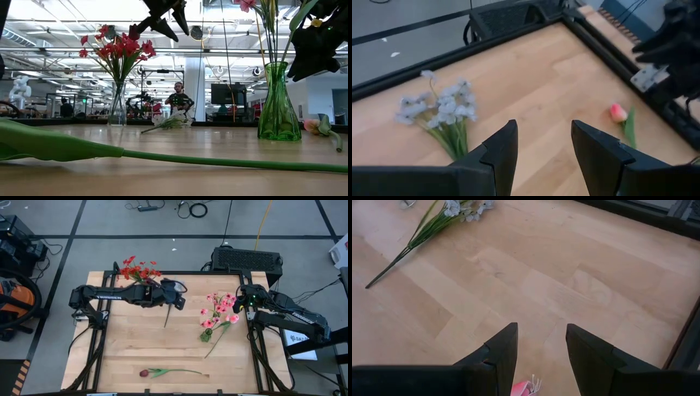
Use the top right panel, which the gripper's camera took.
For the fingertips to be even with the loose pink blossom located at (618, 113), the arm must advance 28.2 centimetres.
Compared with the jaws, the loose pink blossom located at (618, 113) is off to the right.
